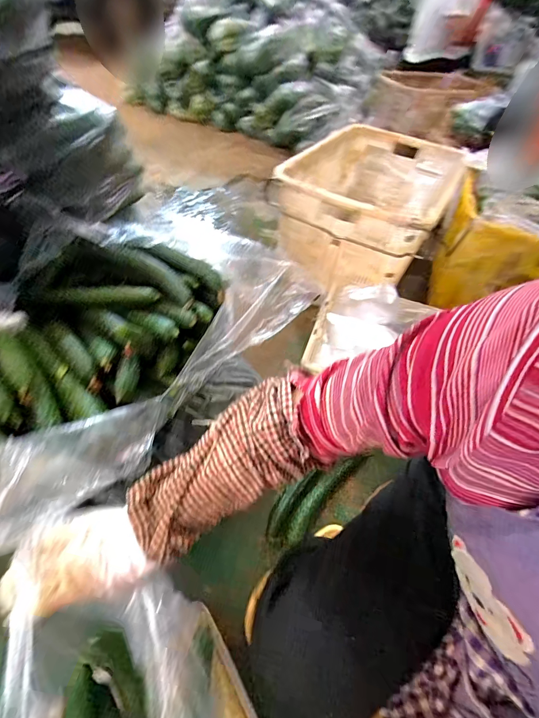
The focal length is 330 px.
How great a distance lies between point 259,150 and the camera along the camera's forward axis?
2.04 metres

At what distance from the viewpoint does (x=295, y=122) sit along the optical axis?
182.3 centimetres

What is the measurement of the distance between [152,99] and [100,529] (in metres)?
2.66

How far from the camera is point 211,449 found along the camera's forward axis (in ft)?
1.10

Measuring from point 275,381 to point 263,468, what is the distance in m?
0.09

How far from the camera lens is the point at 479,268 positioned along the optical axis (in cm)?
92.0

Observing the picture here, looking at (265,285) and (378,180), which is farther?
(378,180)

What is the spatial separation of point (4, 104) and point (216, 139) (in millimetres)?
1906

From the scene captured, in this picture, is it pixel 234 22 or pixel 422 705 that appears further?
pixel 234 22

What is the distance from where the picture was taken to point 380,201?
1.37 metres

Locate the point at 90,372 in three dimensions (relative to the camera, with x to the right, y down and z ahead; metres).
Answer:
(-0.254, 0.020, 0.466)

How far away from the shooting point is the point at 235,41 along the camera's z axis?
167.7cm

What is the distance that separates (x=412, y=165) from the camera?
1.26 m

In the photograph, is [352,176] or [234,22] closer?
[352,176]

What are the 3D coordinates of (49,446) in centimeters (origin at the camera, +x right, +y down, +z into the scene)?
(-24.4, 9.8, 36.4)

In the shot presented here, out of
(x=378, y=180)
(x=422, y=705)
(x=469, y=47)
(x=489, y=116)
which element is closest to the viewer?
(x=422, y=705)

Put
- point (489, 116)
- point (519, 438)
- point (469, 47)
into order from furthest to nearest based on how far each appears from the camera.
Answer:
1. point (469, 47)
2. point (489, 116)
3. point (519, 438)

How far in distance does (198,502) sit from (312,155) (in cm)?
123.5

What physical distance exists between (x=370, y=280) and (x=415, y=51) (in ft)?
5.25

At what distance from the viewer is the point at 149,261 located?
0.57 m

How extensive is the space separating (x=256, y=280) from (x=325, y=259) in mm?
539

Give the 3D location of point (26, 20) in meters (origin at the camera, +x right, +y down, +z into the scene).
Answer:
(-0.375, -0.522, 0.508)

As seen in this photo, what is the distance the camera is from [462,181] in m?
1.03
